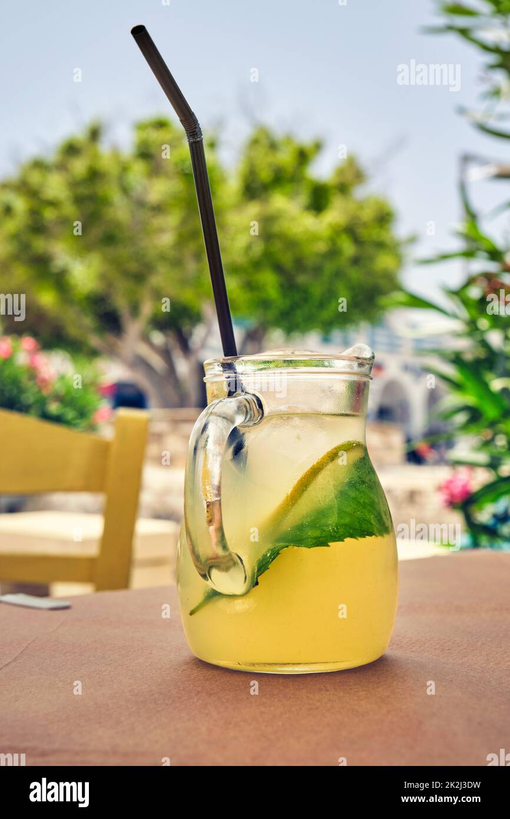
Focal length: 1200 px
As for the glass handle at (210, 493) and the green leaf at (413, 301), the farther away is the green leaf.
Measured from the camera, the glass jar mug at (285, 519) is 48.3 centimeters away.
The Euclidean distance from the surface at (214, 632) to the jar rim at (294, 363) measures 11.4 centimeters.
